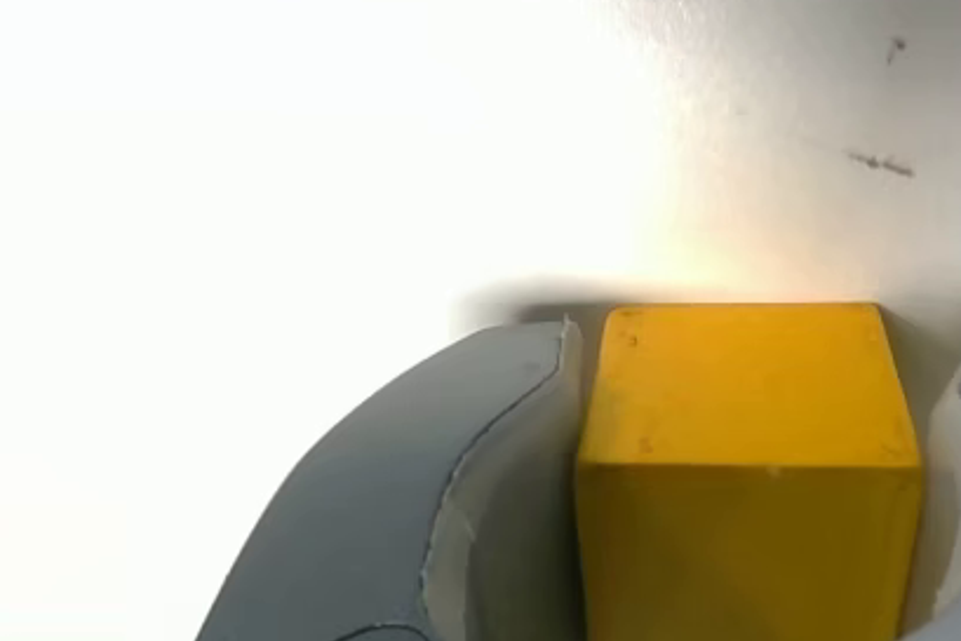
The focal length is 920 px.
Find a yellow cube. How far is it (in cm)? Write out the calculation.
Position in the image: (746, 494)
Endpoints: (576, 496), (922, 496)
Size in the image = 922 − 576 = 346 px
Real size ≈ 4.0 cm
Depth = focal length × real size / size in the image = 920 × 4.0 / 346 = 10.6 cm
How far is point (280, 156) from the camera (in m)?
0.135
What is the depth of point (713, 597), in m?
0.117
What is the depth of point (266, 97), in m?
0.130
